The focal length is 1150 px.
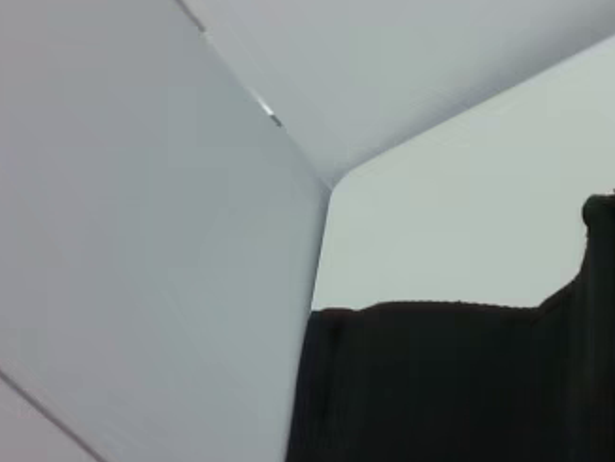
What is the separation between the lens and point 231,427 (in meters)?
0.70

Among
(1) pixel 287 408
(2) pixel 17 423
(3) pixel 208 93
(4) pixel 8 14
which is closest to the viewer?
(2) pixel 17 423

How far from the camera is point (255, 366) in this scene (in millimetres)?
758

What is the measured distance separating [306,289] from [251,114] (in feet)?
0.50

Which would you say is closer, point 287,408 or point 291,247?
point 287,408

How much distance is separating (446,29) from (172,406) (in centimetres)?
40.1

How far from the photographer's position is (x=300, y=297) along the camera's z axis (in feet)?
2.84

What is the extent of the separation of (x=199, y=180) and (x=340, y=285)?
138 mm

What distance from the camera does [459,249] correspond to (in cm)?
78.3

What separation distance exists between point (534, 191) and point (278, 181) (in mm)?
229

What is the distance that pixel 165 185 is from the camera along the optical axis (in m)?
0.76

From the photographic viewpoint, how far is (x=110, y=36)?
0.78 metres

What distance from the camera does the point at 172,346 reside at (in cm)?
68.2

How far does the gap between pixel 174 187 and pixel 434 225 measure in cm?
19.2

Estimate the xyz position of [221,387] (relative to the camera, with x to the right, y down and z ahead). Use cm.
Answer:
(-5.3, 9.7, 71.1)

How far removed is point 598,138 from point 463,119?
159mm

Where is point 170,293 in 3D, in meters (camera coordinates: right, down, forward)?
(-0.084, 0.038, 0.705)

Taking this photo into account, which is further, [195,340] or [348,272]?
[348,272]

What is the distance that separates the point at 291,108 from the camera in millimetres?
949

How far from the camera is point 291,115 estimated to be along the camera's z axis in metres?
0.95

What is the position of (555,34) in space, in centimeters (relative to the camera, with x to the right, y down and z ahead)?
(19.3, -15.3, 89.4)

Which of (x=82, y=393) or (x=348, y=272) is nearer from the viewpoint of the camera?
(x=82, y=393)

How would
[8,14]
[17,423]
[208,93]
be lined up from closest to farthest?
[17,423]
[8,14]
[208,93]
